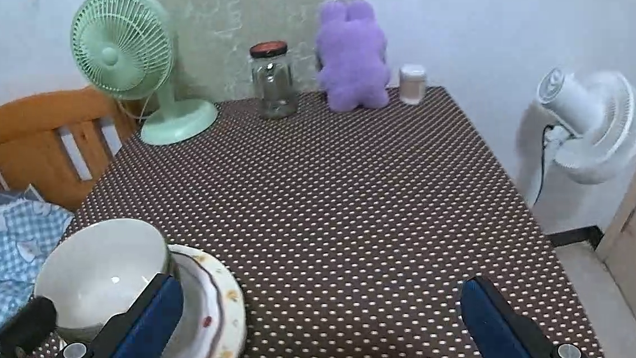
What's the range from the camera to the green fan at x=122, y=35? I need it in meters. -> 0.446 m
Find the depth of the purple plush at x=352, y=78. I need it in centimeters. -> 60.9 cm
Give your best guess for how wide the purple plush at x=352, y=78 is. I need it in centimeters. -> 12.2 cm
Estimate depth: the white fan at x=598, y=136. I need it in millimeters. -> 560 mm
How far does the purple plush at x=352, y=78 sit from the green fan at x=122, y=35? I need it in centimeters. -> 40.8 cm
